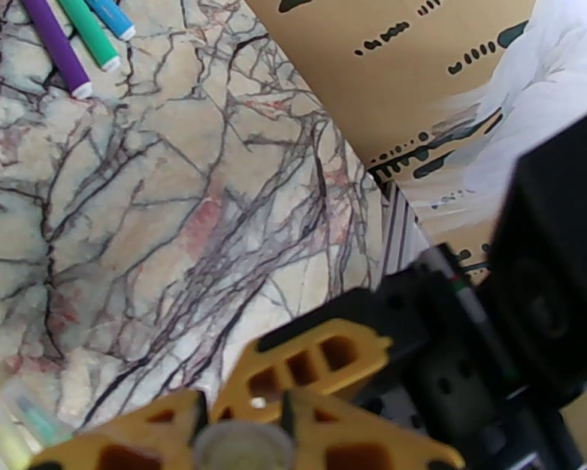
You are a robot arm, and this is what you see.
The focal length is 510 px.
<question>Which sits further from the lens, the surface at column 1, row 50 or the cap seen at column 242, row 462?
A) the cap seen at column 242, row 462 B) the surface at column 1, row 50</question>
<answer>B)</answer>
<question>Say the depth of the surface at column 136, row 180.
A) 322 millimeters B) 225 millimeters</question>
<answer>A)</answer>
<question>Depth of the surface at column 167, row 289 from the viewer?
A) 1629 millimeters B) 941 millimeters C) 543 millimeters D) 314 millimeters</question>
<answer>D)</answer>
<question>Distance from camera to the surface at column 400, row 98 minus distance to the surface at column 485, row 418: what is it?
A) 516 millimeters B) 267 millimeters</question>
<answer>A)</answer>
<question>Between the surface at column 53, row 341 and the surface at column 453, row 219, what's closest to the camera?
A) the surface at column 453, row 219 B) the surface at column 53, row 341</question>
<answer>B)</answer>
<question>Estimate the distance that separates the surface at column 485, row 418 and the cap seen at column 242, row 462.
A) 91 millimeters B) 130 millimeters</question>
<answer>A)</answer>
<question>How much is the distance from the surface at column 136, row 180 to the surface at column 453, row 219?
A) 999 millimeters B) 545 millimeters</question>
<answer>B)</answer>
